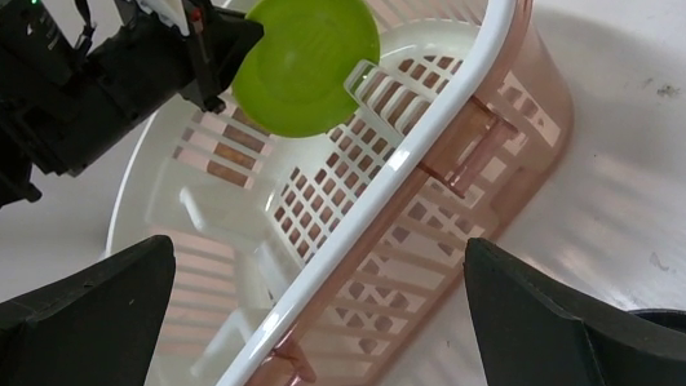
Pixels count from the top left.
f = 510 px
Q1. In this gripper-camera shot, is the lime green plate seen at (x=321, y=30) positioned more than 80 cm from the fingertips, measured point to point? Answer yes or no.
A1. No

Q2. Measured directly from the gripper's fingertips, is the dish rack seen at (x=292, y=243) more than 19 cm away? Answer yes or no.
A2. Yes

